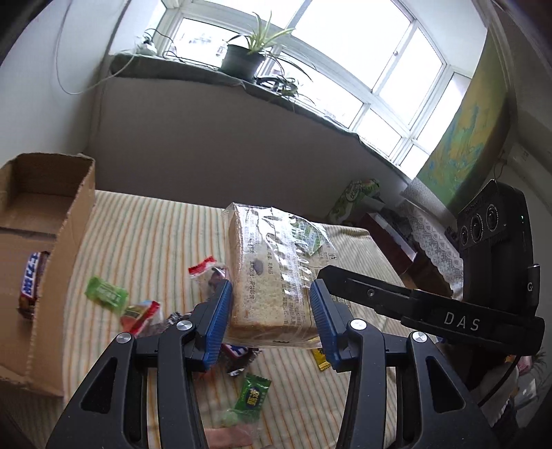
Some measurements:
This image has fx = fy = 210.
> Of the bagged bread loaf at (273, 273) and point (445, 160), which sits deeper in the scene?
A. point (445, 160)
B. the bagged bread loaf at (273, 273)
A
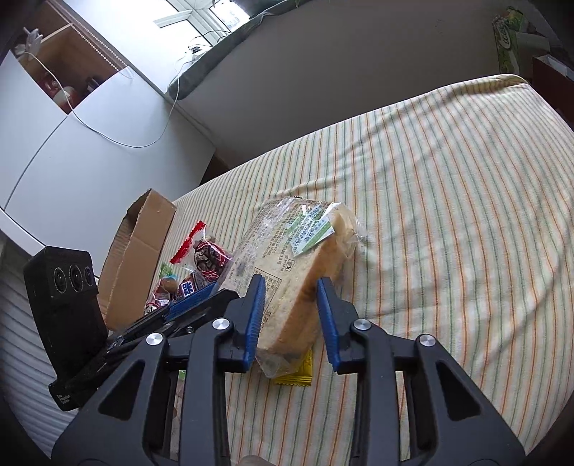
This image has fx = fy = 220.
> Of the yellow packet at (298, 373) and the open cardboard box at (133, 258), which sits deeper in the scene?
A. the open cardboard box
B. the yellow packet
A
